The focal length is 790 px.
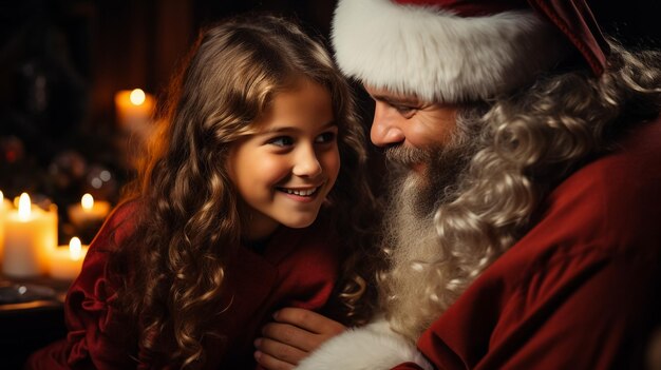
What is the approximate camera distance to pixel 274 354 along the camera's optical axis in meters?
1.80

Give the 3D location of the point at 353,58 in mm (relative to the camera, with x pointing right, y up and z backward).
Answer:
(46, 256, -1585)

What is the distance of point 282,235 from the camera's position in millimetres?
1911

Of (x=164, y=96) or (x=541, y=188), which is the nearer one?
(x=541, y=188)

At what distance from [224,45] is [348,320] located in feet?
2.38

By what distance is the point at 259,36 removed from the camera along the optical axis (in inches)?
71.1

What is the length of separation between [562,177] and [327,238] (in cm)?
67

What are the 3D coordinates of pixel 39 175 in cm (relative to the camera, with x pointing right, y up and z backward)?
(-108, 4, -290)

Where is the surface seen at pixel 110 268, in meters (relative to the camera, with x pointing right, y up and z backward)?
(-0.51, -0.19, -1.83)

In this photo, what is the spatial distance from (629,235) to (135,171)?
138 cm

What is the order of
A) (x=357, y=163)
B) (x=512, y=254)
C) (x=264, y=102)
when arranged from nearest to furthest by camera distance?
(x=512, y=254) → (x=264, y=102) → (x=357, y=163)

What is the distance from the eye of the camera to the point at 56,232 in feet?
8.10

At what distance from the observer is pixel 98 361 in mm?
1784

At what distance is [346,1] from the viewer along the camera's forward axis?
168 cm

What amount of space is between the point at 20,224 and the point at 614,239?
5.58 ft

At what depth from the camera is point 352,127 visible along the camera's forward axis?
6.25 feet

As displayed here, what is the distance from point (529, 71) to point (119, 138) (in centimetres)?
245

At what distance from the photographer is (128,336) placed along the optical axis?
5.92ft

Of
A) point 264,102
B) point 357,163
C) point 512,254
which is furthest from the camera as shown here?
point 357,163

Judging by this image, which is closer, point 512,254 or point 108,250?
point 512,254

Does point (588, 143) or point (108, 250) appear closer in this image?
point (588, 143)

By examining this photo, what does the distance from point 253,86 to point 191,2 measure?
2.60 meters

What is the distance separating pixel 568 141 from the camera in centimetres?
141
